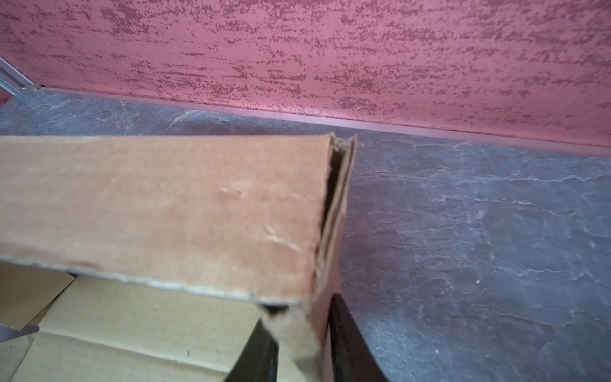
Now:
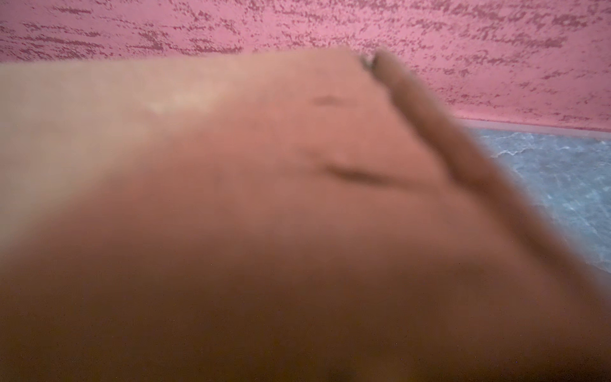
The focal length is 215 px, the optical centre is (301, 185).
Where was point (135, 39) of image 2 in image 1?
[229, 71]
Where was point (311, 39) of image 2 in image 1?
[365, 67]
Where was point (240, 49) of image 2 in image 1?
[304, 76]
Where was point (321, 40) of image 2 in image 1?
[373, 67]
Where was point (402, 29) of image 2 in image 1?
[451, 56]
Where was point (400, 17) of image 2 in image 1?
[449, 46]
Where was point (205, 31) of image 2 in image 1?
[279, 64]
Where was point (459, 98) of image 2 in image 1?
[521, 118]
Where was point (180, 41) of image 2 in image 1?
[260, 71]
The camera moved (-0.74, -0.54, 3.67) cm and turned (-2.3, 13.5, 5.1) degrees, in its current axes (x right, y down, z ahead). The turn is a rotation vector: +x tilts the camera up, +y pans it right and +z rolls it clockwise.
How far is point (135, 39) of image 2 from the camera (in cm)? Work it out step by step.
In image 1: (229, 71)
Lens distortion: small, but non-square pixels can throw off triangulation
Depth ≈ 22.2 cm
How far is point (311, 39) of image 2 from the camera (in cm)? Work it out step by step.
In image 1: (365, 67)
Lens distortion: small, but non-square pixels can throw off triangulation
Depth ≈ 20.4 cm
